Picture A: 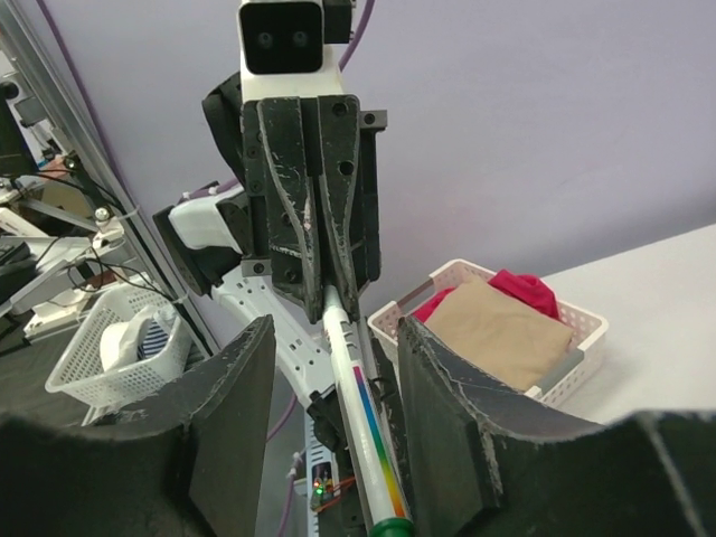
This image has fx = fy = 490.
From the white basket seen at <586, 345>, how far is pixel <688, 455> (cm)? Approximately 64.6 centimetres.
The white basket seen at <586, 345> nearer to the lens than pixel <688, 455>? No
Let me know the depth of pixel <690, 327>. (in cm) It's 69.3 centimetres away.
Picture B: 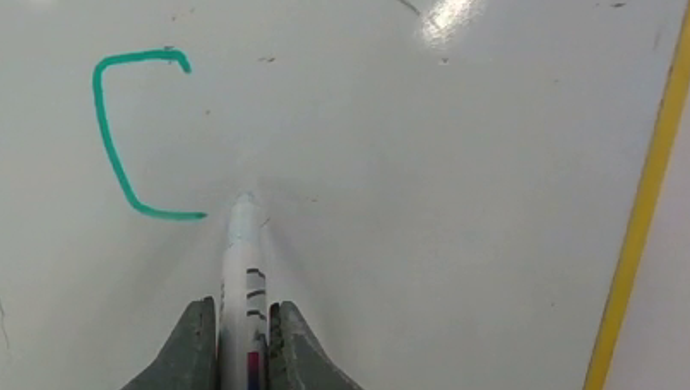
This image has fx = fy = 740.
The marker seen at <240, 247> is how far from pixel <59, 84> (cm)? roughly 7.3 centimetres
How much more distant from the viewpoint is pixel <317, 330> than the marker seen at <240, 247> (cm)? Around 6.1 centimetres, I think.
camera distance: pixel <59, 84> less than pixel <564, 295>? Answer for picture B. Yes
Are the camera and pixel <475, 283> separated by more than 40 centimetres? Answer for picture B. No
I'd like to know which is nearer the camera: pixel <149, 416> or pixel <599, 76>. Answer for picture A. Pixel <149, 416>, I think.
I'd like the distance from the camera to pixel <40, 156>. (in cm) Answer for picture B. Its depth is about 20.3 centimetres.
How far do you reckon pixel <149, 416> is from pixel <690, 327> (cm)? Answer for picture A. Estimated: 80.0 centimetres.
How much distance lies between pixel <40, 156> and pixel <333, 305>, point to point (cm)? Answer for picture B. Estimated: 9.8 centimetres.
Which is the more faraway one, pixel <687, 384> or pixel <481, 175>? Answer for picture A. Pixel <481, 175> lies farther out.
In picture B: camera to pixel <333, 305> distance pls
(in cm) Roughly 22.9 centimetres from the viewpoint.
